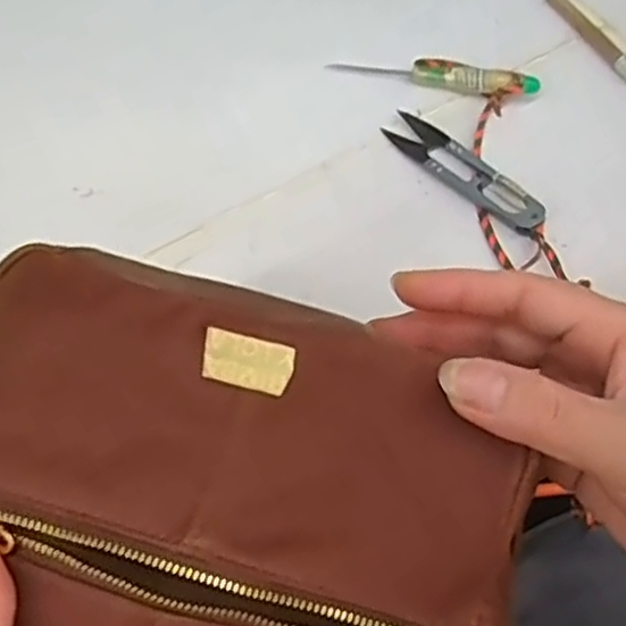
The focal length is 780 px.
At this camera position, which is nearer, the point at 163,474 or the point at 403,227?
the point at 163,474

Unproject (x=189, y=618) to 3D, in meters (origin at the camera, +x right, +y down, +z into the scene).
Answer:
(-0.035, 0.088, 0.229)

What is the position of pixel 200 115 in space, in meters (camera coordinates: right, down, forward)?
(-0.058, -0.107, 0.450)

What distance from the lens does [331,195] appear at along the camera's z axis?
0.413 metres

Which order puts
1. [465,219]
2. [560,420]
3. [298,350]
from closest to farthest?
[560,420] → [298,350] → [465,219]

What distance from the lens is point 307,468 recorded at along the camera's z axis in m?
0.238

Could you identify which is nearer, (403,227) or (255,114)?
(403,227)

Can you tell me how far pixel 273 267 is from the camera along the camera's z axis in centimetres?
39.2

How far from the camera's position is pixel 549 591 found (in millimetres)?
468

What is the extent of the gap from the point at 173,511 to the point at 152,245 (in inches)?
7.40

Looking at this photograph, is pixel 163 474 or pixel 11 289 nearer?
pixel 163 474

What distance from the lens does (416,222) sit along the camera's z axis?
0.397 m

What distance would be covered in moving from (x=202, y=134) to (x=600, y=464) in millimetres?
302

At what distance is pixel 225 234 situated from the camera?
0.403m

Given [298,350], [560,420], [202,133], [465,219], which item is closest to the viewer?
[560,420]

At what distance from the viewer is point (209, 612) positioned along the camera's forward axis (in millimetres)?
227

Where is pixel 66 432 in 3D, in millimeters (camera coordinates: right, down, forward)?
(-71, 35, 244)

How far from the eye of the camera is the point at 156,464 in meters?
0.240

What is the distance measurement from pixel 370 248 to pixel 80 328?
179mm

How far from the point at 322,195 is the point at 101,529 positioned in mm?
227

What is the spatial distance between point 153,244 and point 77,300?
14.7 cm

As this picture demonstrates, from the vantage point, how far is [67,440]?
0.243 meters

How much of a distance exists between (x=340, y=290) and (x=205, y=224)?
0.254 ft
